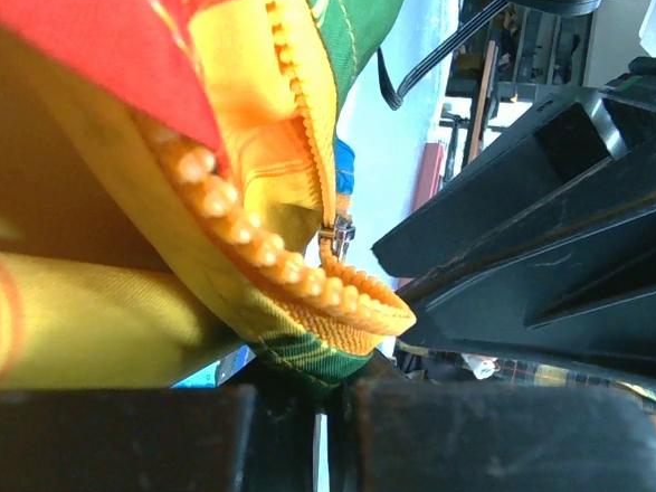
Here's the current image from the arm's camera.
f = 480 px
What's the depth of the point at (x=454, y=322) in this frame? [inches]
4.8 inches.
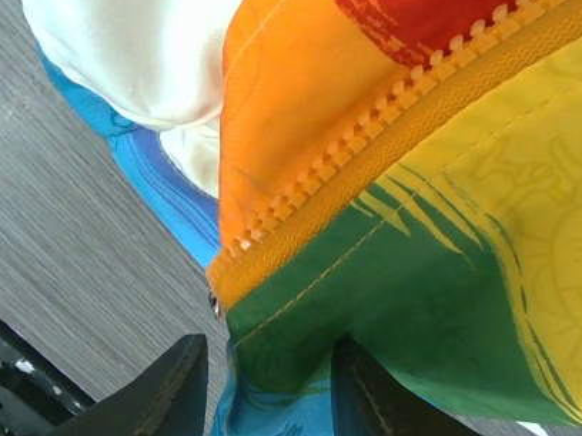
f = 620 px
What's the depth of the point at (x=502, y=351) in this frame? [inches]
4.6 inches.
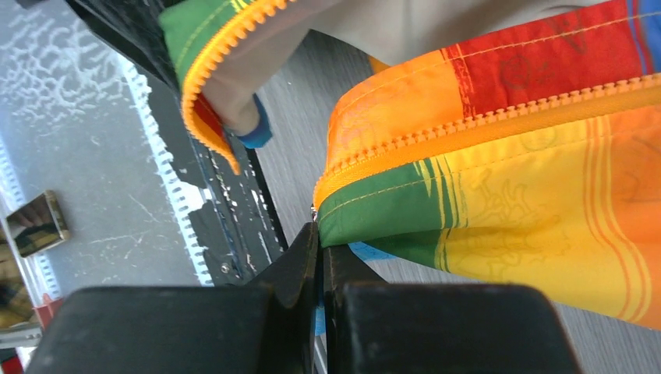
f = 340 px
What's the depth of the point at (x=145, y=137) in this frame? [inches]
14.9 inches.
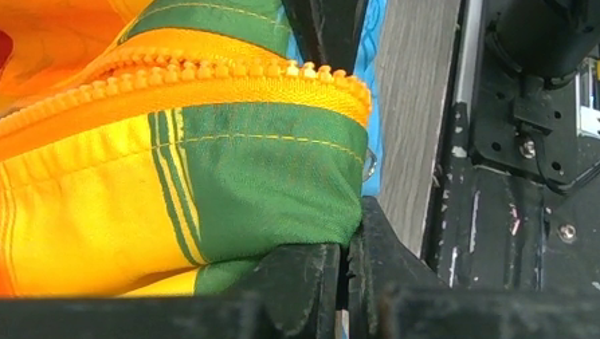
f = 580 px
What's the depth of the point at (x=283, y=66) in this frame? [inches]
4.4 inches.
